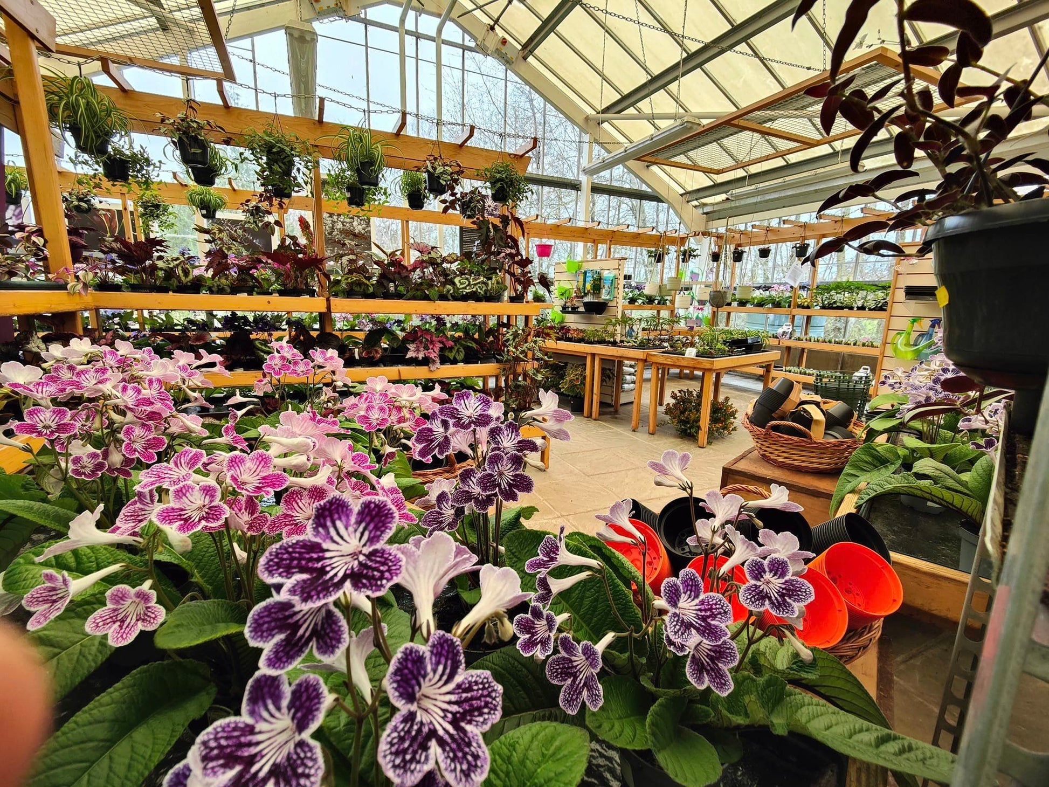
- Next: overall length of the orange plastic pot located at 861,581.
- 13.5 centimeters
- The orange plastic pot located at 861,581 — depth?
- 83.0 centimeters
